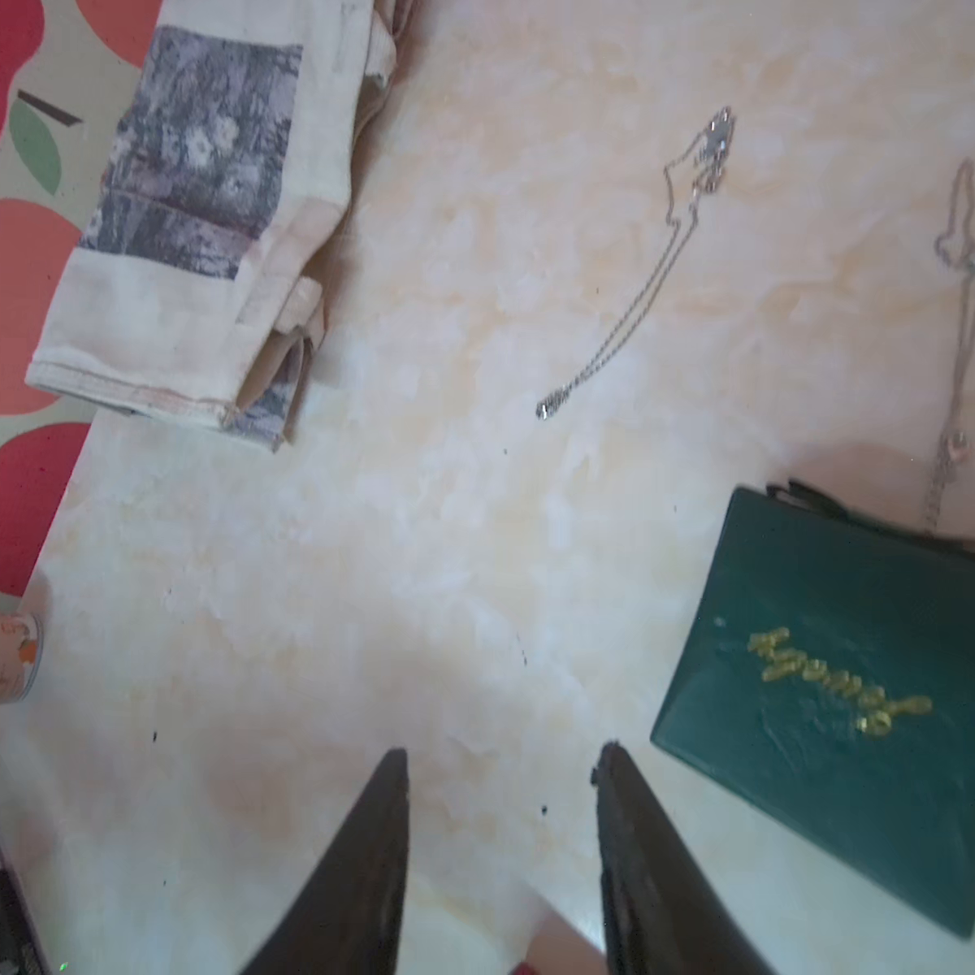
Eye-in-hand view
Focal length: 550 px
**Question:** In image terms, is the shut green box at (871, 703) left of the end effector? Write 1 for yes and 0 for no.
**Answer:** 0

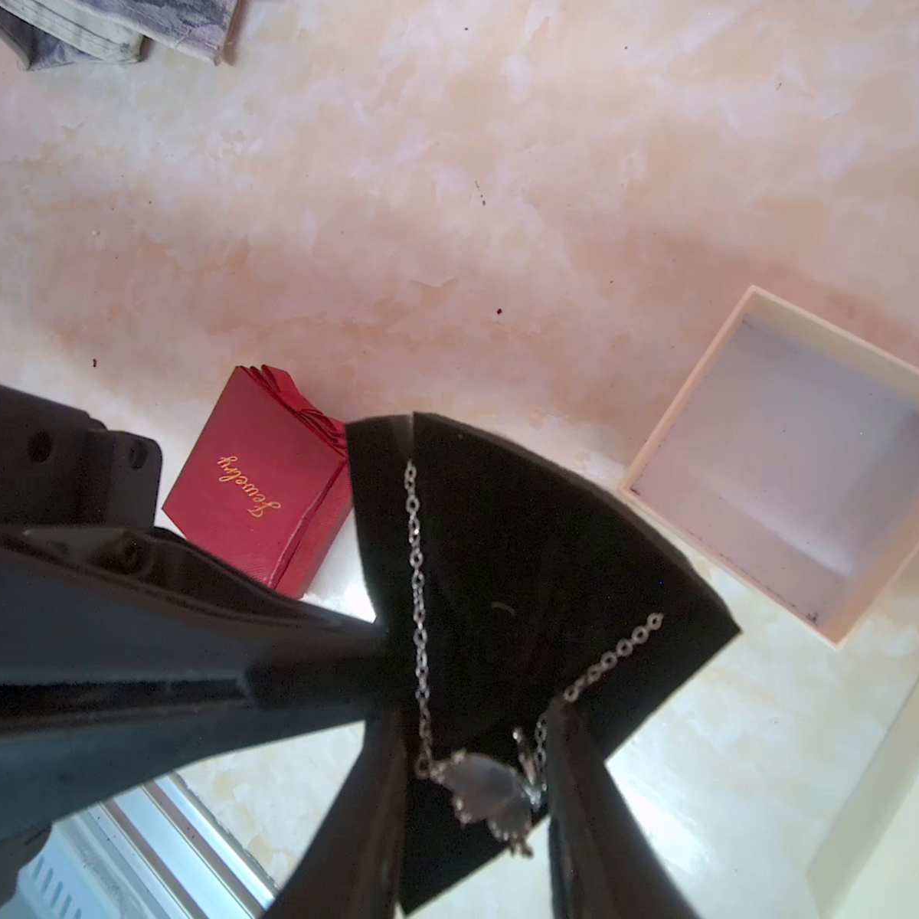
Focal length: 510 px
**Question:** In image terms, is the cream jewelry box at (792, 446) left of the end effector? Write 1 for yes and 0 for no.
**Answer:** 0

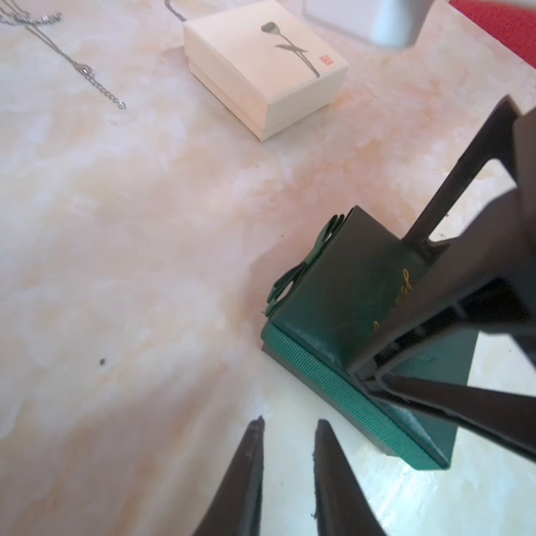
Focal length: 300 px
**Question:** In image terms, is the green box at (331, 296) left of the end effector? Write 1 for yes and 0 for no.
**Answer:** 0

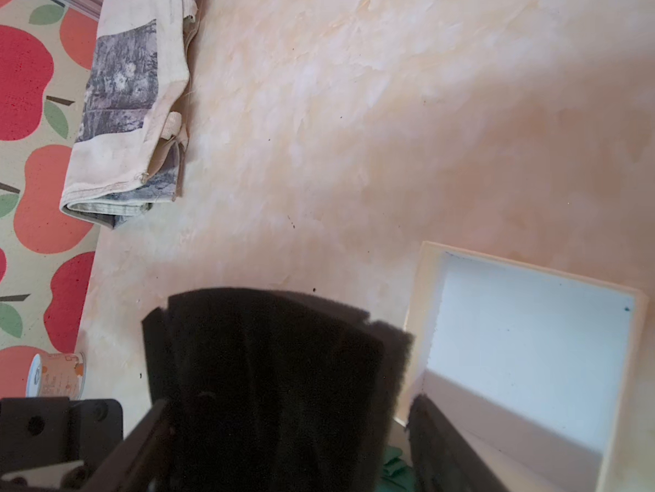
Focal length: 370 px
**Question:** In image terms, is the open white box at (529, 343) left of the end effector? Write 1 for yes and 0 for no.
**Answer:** 0

